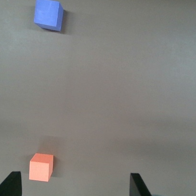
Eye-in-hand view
camera depth of the orange block at column 41, row 168 (centimetres) = 56.3
the orange block at column 41, row 168 measured width (centimetres) = 7.5
